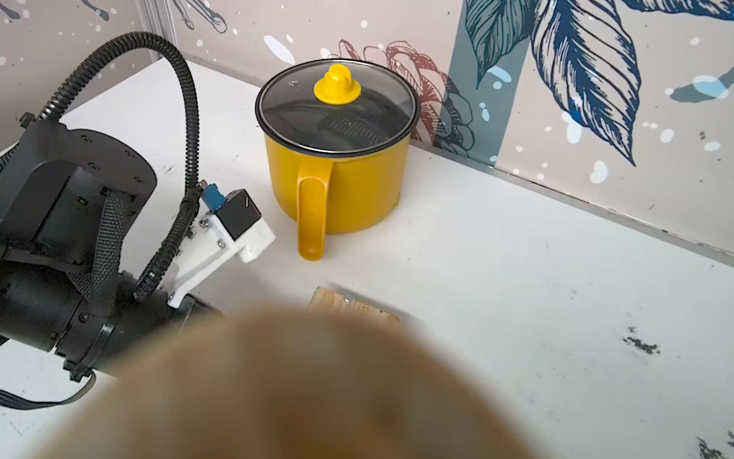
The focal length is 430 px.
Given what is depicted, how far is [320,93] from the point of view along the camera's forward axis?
433mm

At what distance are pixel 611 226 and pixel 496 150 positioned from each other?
0.154 metres

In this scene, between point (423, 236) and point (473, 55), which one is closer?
point (423, 236)

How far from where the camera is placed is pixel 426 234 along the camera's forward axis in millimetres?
508

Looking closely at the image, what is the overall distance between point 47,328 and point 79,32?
1.975ft

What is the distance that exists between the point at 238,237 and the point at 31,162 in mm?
148

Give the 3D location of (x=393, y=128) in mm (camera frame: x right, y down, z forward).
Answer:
(24, -94, 425)

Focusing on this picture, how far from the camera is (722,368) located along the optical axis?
440 millimetres

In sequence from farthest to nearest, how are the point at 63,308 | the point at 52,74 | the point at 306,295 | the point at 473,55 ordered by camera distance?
the point at 52,74 → the point at 473,55 → the point at 306,295 → the point at 63,308

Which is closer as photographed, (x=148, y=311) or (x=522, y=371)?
(x=148, y=311)

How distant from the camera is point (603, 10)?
0.453m

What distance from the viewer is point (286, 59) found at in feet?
2.203

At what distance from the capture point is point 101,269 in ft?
0.759

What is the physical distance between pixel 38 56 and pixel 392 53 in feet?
1.809

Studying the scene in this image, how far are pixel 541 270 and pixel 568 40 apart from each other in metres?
0.234

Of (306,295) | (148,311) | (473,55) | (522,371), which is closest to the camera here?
(148,311)

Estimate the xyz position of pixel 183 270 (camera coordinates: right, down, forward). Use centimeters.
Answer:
(-13.4, 2.7, 30.5)

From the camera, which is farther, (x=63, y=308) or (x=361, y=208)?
(x=361, y=208)

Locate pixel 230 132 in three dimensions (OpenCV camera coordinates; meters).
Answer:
(-0.201, -0.134, 0.601)

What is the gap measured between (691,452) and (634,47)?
34.0 centimetres

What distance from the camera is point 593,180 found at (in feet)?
1.871

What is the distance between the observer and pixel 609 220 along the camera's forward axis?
546 millimetres

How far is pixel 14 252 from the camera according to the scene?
0.208 meters
